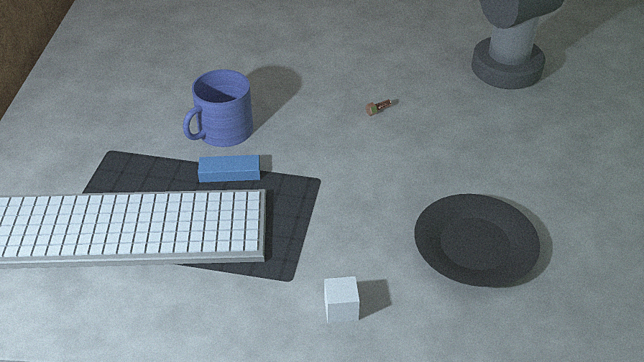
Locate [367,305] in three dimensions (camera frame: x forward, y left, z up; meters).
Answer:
(0.959, -0.059, -0.161)

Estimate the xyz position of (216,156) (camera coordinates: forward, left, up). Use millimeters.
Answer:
(1133, 160, 37)

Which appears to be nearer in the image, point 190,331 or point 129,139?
point 190,331

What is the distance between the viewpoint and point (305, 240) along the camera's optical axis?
1.039 m

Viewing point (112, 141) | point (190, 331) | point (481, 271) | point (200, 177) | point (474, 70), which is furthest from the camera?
point (474, 70)

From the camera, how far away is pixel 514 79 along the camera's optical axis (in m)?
1.270

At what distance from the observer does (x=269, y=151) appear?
1.174m

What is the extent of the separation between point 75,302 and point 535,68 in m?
0.831

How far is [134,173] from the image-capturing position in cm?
113.7

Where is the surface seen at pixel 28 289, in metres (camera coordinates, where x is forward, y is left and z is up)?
(0.978, 0.386, -0.143)

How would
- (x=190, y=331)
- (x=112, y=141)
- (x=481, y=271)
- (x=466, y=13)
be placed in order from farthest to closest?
1. (x=466, y=13)
2. (x=112, y=141)
3. (x=481, y=271)
4. (x=190, y=331)

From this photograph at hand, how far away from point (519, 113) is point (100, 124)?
0.693m

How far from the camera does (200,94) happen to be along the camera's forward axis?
46.85 inches

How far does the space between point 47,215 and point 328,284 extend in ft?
1.375

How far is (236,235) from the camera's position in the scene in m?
1.023

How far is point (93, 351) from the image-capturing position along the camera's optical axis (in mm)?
909

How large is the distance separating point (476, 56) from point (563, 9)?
11.80 inches

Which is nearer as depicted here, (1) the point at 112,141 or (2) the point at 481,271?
(2) the point at 481,271

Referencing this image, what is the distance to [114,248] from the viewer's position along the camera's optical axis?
1.006m

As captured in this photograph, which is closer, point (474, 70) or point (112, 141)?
point (112, 141)

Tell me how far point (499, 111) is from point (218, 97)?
467mm

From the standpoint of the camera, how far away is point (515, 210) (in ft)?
3.476

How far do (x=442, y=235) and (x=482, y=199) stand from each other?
0.292 feet
